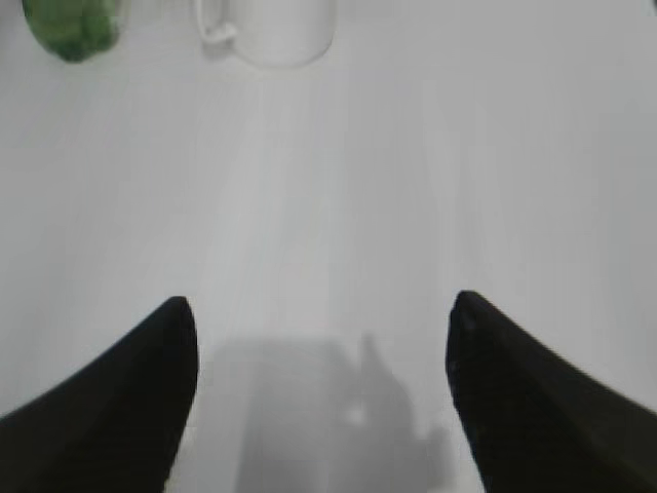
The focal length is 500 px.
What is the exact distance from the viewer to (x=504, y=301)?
0.301 m

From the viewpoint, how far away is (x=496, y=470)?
92 mm
